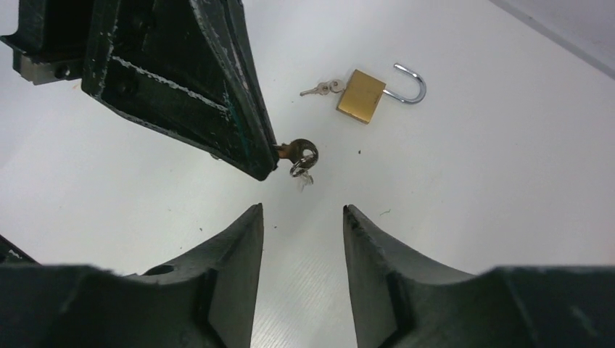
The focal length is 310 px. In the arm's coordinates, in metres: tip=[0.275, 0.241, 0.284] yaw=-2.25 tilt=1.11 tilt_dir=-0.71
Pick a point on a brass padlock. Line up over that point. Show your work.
Brass padlock: at (360, 99)
Spot straight below the gripper: (291, 232)
Error right in the picture ≈ 0.094 m
Error up in the picture ≈ 0.184 m
Picture right, in the arm's axes = (cos(yaw), sin(yaw)) = (cos(-2.25), sin(-2.25)) = (-0.628, -0.778)
Picture up, in the arm's axes = (-sin(yaw), cos(yaw)) = (0.778, -0.628)
Move = error right × picture right + error up × picture up = 0.094 × (-0.628, -0.778) + 0.184 × (0.778, -0.628) = (0.084, -0.189) m
Target = tip + move = (0.275, 0.241) + (0.084, -0.189) = (0.359, 0.052) m
Distance to move = √(0.084² + (-0.189)²) = 0.207 m
Lined up before moving (within 0.02 m)? 0.207 ≥ 0.02, so no
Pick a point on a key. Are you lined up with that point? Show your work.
Key: at (321, 90)
Spot straight below the gripper: (291, 232)
Error right in the picture ≈ 0.041 m
Error up in the picture ≈ 0.204 m
Picture right, in the arm's axes = (cos(yaw), sin(yaw)) = (cos(-2.25), sin(-2.25)) = (-0.628, -0.778)
Picture up, in the arm's axes = (-sin(yaw), cos(yaw)) = (0.778, -0.628)
Move = error right × picture right + error up × picture up = 0.041 × (-0.628, -0.778) + 0.204 × (0.778, -0.628) = (0.133, -0.160) m
Target = tip + move = (0.275, 0.241) + (0.133, -0.160) = (0.408, 0.081) m
Distance to move = √(0.133² + (-0.160)²) = 0.208 m
Lined up (within 0.02 m)? 0.208 ≥ 0.02, so no
